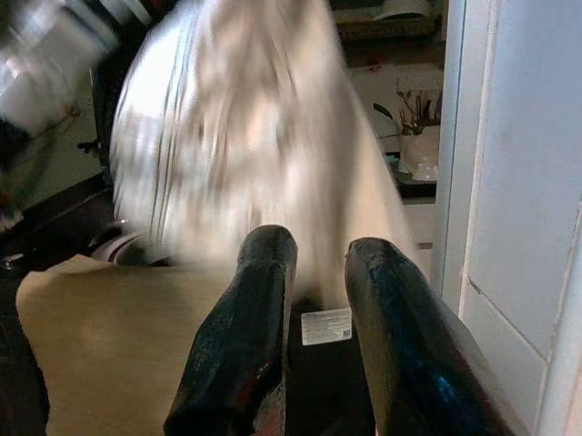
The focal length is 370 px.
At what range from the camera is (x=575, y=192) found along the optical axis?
22.4 cm

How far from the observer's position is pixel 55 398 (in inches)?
19.95

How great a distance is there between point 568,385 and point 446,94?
262mm

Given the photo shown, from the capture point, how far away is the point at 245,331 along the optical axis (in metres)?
0.061

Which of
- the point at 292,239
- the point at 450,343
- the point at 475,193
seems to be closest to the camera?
the point at 450,343

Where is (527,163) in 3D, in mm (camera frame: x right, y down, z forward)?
(175, -38, 269)

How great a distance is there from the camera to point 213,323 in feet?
0.209

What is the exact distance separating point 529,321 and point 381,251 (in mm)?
257

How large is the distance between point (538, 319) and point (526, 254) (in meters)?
0.047

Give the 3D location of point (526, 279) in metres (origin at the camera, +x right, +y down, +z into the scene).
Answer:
(0.179, 0.050, 0.276)

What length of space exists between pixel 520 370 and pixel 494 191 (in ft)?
0.482

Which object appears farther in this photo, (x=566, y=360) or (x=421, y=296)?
(x=566, y=360)

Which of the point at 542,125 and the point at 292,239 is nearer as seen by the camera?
the point at 292,239

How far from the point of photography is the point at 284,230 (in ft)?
0.325

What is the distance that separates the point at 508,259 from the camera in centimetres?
29.9

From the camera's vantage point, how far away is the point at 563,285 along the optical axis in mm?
238

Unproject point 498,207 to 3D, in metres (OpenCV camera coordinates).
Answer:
(0.177, -0.006, 0.311)

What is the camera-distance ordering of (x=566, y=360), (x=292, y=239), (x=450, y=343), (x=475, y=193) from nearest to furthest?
(x=450, y=343) < (x=292, y=239) < (x=566, y=360) < (x=475, y=193)

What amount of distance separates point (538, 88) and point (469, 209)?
0.427 ft

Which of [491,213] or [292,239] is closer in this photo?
[292,239]

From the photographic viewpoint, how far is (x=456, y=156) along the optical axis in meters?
0.359

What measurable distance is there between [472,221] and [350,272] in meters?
0.304

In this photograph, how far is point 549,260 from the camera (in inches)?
9.82
